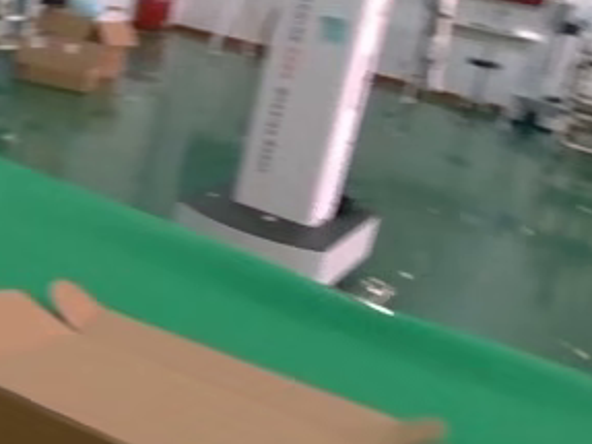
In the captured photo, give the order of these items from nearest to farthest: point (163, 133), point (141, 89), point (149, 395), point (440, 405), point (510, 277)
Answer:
point (149, 395) → point (440, 405) → point (510, 277) → point (163, 133) → point (141, 89)

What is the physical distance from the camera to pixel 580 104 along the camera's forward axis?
19.709 feet

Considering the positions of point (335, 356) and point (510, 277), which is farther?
point (510, 277)

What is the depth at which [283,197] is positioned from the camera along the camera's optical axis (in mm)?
2555

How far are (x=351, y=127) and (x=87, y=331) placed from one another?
80.18 inches

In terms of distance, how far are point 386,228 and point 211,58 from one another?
3.300 meters

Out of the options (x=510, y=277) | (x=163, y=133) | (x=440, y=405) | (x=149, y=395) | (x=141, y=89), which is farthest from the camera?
(x=141, y=89)

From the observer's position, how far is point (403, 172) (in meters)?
4.524

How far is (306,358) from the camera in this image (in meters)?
0.650

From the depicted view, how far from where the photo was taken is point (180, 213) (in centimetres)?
249.2

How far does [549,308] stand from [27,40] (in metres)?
3.483

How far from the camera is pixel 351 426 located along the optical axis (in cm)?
56.1

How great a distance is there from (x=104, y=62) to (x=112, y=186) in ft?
6.517

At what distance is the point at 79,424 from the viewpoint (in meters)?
0.398

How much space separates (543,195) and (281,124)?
8.697ft

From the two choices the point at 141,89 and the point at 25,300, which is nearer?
the point at 25,300

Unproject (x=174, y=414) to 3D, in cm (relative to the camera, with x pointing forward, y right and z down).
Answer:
(50.7, -7.7, 12.0)

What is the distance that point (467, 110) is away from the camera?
6.522m

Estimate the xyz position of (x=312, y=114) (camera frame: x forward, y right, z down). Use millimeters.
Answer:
(2447, 44, -323)

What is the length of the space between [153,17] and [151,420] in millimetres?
6608

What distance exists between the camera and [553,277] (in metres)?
3.524

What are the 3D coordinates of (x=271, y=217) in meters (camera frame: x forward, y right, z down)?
(2.552, -0.082, -0.015)

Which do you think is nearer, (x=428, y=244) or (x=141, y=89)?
(x=428, y=244)
